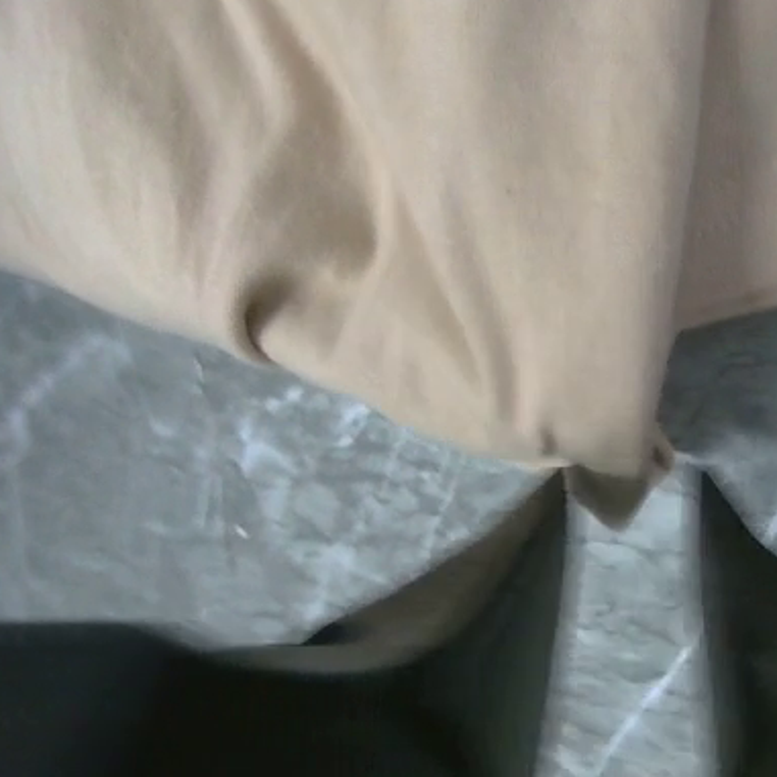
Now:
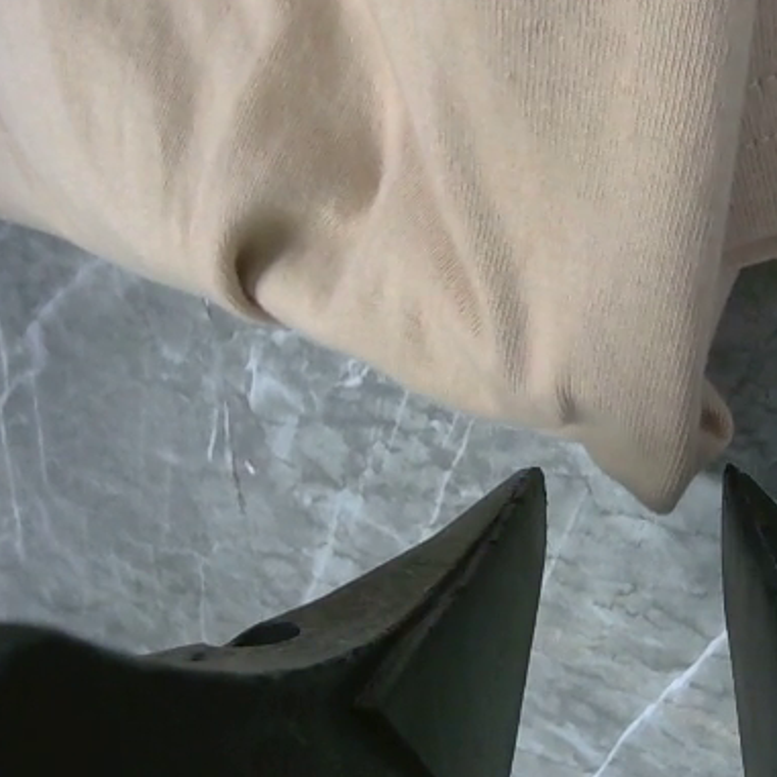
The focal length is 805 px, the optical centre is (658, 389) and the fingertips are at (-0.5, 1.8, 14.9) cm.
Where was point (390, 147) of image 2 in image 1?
[384, 222]
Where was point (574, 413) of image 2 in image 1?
[554, 449]
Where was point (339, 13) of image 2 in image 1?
[341, 110]
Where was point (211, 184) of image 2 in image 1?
[226, 245]
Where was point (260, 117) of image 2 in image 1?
[273, 191]
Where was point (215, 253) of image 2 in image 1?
[228, 305]
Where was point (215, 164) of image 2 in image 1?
[230, 228]
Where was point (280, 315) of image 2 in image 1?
[284, 362]
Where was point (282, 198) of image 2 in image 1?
[291, 260]
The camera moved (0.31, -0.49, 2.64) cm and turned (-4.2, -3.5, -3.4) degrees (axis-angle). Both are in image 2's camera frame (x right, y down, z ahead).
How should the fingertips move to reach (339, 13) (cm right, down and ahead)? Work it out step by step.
Same point in image 1: (341, 110)
Lens distortion: small
With the camera's turn undone = (341, 110) rotated by (4.2, 3.5, 3.4) degrees = (407, 32)
Parallax in x = 407 - 339 = 68 px
Pixels from centre = 407 - 658 = -251 px
Depth = (focal length * move right - pixels from centre * move ahead) / parallax = (805 * 0.31 - (-251) * 2.64) / 68 = (249.55 - (-662.64)) / 68 = 912.19 / 68 = 13.4 cm
Right of the camera = (x - centre x) * depth / focal length = (339 - 658) * 13.4 / 805 = -5.3 cm
Down from the camera = (y - centre y) * depth / focal length = (13 - 389) * 13.4 / 805 = -6.3 cm
From the fingertips = (right, down, depth) - fingertips = (-5.3, -6.3, 13.4) - (-0.5, 1.8, 14.9) = (-4.8, -8.1, -1.5) cm
Would the fingertips close on that exact spot? no
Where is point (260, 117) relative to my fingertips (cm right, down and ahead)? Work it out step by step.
Same point in image 1: (273, 191)
Lens distortion: small
With the camera's turn undone = (273, 191) rotated by (4.2, 3.5, 3.4) degrees = (338, 112)
Parallax in x = 338 - 260 = 78 px
Pixels from centre = 338 - 658 = -320 px
Depth = (focal length * move right - pixels from centre * move ahead) / parallax = (805 * 0.31 - (-320) * 2.64) / 78 = (249.55 - (-844.8)) / 78 = 1094.35 / 78 = 14.0 cm
Right of the camera = (x - centre x) * depth / focal length = (260 - 658) * 14.0 / 805 = -6.9 cm
Down from the camera = (y - centre y) * depth / focal length = (117 - 389) * 14.0 / 805 = -4.7 cm
From the fingertips = (right, down, depth) - fingertips = (-6.9, -4.7, 14.0) - (-0.5, 1.8, 14.9) = (-6.4, -6.5, -0.9) cm
Would the fingertips close on that exact spot? no
